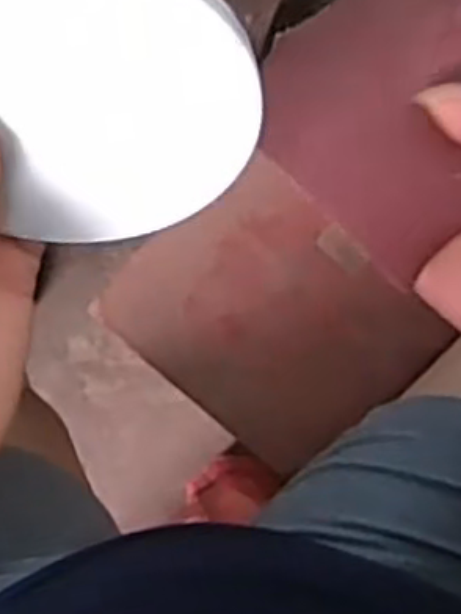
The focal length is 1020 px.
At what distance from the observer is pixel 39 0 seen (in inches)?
8.75

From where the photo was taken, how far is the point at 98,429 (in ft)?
3.54

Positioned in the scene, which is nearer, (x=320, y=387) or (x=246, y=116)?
(x=246, y=116)

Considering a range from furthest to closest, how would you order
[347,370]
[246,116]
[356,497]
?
[347,370]
[356,497]
[246,116]

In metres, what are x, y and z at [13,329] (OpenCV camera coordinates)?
(-0.063, 0.007, 0.292)

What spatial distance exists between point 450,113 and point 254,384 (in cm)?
37.4

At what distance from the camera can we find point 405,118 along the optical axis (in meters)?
0.33

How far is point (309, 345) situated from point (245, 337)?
4.2 cm

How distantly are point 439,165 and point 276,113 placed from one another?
0.05 meters

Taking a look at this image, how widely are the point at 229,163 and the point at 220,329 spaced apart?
1.353 ft

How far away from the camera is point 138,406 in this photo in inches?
42.60

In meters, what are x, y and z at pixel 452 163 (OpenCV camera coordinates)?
(0.068, -0.045, 0.326)

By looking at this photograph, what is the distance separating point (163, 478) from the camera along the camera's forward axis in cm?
108.3

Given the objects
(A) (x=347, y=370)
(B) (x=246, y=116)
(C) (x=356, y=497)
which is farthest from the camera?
(A) (x=347, y=370)

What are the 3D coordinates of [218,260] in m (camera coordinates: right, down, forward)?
(-0.008, -0.030, 0.667)

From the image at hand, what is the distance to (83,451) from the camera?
107.5 centimetres

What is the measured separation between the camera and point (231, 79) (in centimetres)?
24.0

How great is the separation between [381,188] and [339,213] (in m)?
0.01

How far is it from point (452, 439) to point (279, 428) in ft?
0.68

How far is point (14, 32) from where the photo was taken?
23.0 cm

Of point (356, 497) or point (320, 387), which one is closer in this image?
point (356, 497)

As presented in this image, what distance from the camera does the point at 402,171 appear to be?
1.082ft
